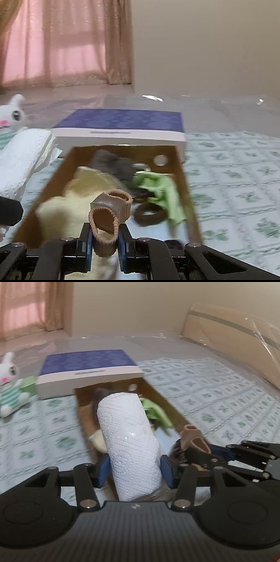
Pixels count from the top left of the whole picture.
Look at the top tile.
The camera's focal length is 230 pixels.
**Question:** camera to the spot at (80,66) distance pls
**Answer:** 201.0 cm

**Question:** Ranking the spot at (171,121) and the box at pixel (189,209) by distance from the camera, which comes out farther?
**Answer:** the spot at (171,121)

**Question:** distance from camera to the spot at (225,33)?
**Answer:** 127.6 cm

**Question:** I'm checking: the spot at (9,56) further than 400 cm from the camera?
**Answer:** no

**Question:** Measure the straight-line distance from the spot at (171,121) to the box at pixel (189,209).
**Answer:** 37.5 cm

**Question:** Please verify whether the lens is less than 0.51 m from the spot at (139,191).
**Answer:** yes

